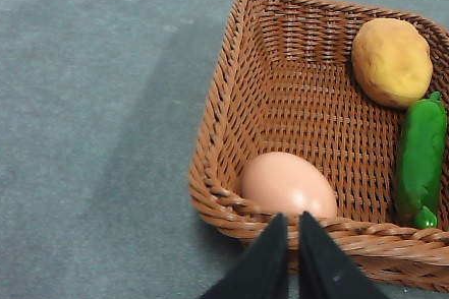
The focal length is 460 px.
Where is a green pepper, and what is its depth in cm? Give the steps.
Location: (418, 173)
Opposite edges: (397, 157), (441, 161)
Size in the image = √((441 - 397)² + (161 - 157)²) = 44 px
True size ≈ 2.8 cm
Depth = focal length · true size / size in the image = 460 · 2.8 / 44 = 29.3 cm
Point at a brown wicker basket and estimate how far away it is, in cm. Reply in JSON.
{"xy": [284, 94], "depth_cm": 38.9}
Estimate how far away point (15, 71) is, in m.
0.36
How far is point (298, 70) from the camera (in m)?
0.43
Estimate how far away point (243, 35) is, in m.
0.35
